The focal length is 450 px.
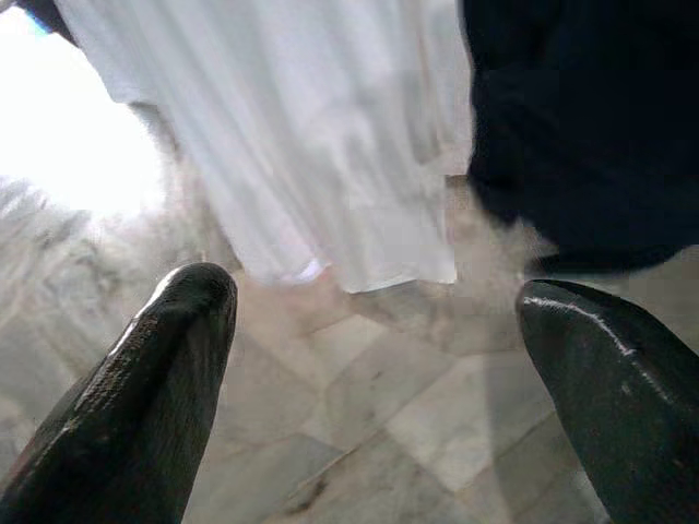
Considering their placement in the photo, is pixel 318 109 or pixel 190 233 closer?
pixel 318 109

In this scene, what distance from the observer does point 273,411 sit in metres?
0.827

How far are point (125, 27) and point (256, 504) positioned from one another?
756 millimetres

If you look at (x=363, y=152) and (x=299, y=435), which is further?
(x=299, y=435)

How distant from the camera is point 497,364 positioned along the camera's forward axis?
76.7 centimetres

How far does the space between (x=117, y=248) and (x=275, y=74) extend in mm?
806

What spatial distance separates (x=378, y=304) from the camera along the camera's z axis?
862 millimetres

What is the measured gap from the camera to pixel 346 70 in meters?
0.514

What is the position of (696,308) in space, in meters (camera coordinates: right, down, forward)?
(0.602, 0.080, 0.760)

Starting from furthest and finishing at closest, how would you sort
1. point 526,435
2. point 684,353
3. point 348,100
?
point 526,435 > point 348,100 > point 684,353

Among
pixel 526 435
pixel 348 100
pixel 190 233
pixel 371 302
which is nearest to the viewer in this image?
pixel 348 100

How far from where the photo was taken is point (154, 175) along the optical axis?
1204mm

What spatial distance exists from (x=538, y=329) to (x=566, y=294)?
1.3cm

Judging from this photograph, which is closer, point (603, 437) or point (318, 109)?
point (603, 437)

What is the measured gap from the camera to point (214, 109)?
1.799ft

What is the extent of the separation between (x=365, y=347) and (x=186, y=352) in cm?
77.8

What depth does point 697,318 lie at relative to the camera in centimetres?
75.2

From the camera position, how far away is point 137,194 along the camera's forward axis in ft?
3.891

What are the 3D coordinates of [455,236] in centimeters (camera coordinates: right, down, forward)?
(20.8, -5.4, 88.8)

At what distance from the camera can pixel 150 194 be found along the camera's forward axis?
1.172 m

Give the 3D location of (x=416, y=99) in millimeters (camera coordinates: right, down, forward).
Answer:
(80, -206, 549)

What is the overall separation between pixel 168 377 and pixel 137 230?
1184mm

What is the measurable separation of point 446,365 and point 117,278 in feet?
2.634
